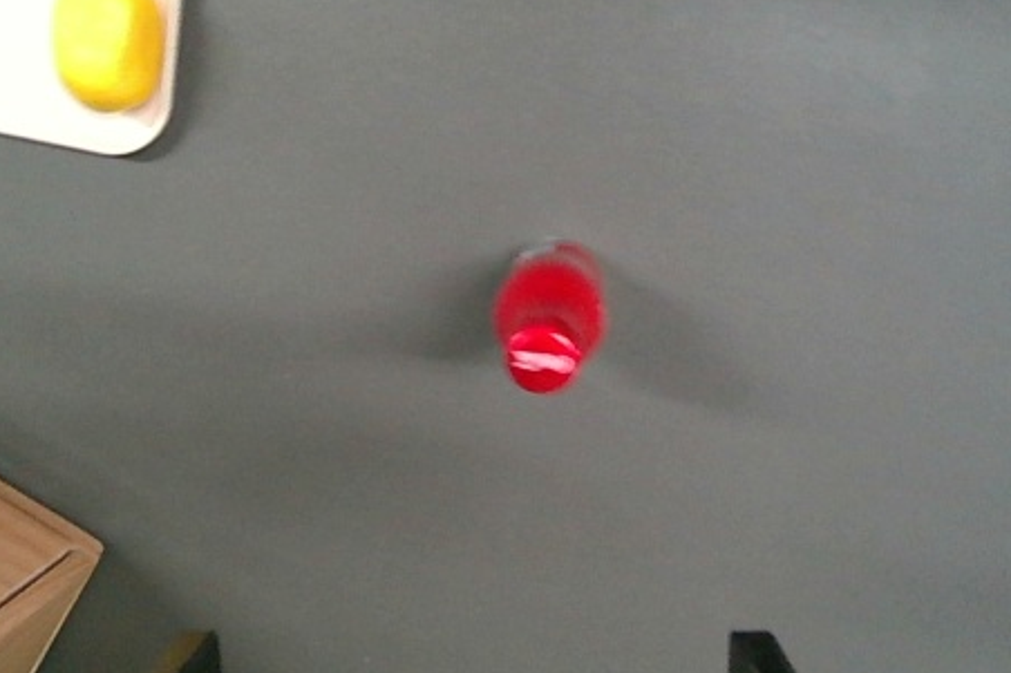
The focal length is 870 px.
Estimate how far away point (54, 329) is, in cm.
53.6
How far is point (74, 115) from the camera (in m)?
0.50
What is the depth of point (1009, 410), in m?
0.52
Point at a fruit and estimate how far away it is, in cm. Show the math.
Location: (110, 39)
Edges: (52, 37), (161, 27)
Size in pixels = sqrt((161 - 52)^2 + (37 - 27)^2) = 109 px
Real size: about 5.5 cm
Distance from the camera = focal length * real size / size in pixels = 870 * 5.5 / 109 = 43.9 cm
